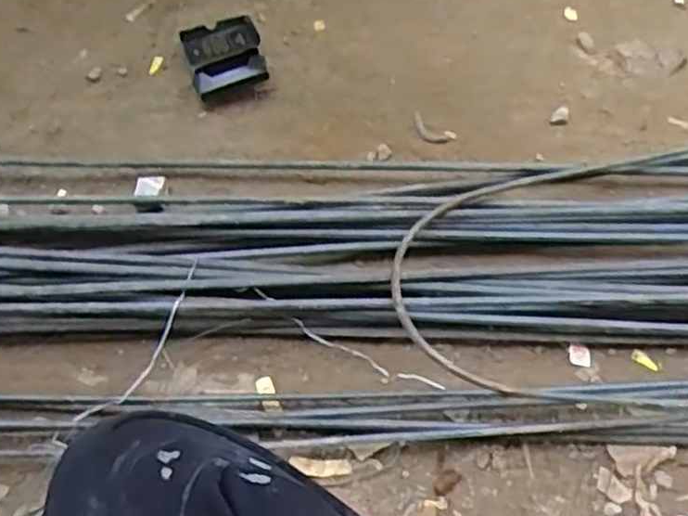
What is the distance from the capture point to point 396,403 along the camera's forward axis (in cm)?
70.5

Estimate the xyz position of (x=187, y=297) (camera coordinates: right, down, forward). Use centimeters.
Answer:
(-15.2, 3.8, 70.7)

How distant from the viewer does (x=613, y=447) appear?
67.1 centimetres

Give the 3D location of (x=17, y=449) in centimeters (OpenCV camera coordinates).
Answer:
(-30.7, 18.0, 68.4)

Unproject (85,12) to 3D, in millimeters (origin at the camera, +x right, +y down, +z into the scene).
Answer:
(-333, -317, 930)

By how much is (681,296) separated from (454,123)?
0.31 metres

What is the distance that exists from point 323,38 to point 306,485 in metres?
0.61

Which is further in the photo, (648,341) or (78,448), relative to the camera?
(648,341)

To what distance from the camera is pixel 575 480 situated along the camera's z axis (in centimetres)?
66.7

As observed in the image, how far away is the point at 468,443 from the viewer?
0.68 meters

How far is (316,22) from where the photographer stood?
0.93m

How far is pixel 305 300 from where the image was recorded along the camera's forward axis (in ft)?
2.36

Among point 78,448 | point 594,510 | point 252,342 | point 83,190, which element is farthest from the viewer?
point 83,190

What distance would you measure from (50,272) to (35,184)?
0.471 ft

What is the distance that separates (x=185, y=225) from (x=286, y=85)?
248 millimetres

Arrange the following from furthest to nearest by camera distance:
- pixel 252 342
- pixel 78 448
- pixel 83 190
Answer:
1. pixel 83 190
2. pixel 252 342
3. pixel 78 448

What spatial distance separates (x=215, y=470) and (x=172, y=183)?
43.5 cm

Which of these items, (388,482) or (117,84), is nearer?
(388,482)

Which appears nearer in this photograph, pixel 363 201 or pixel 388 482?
pixel 388 482

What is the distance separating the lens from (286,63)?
2.965ft

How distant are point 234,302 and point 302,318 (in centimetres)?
7.0

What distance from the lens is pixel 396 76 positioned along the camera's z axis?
0.89 m

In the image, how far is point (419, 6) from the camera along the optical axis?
3.090 ft
